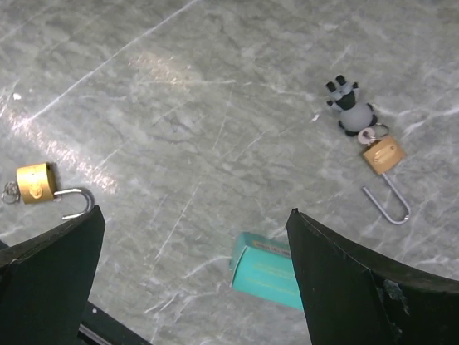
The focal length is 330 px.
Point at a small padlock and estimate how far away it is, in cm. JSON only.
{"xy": [36, 179], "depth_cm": 31.4}
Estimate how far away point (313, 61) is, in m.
0.30
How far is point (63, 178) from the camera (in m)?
0.32
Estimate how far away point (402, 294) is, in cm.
6.2
